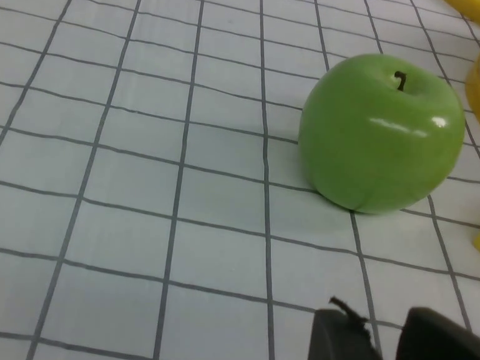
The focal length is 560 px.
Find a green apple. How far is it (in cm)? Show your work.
Location: (383, 120)
Edge pixels: (307, 100), (450, 171)
Span in the image = sqrt((450 - 307)**2 + (171 - 100)**2) = 160 px
Actual span ~ 7.6 cm
Depth = focal length * actual span / span in the image = 560 * 7.6 / 160 = 26.6 cm
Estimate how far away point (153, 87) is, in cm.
34.7
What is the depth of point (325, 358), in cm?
10.1
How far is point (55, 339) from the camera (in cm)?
22.1
